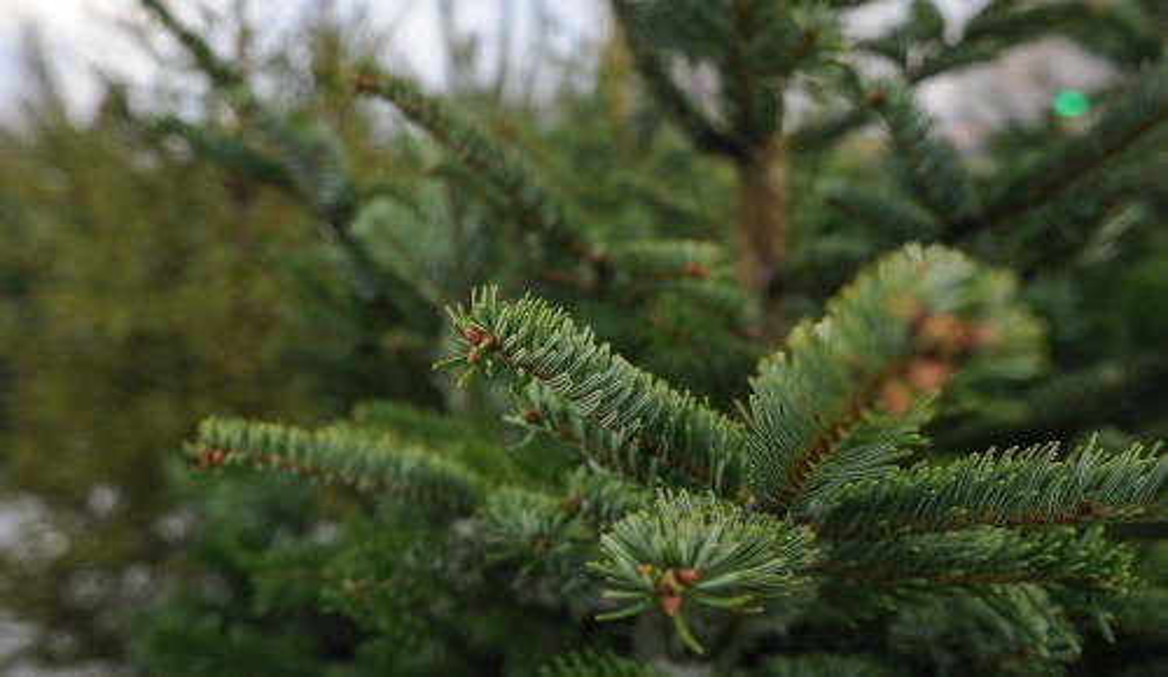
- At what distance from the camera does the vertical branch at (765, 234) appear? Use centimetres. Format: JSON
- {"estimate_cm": 80.9}
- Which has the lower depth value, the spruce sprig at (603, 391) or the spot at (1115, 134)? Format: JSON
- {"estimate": "spruce sprig at (603, 391)"}
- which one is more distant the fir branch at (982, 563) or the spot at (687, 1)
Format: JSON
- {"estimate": "spot at (687, 1)"}
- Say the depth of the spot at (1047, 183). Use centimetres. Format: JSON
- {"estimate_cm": 62.7}
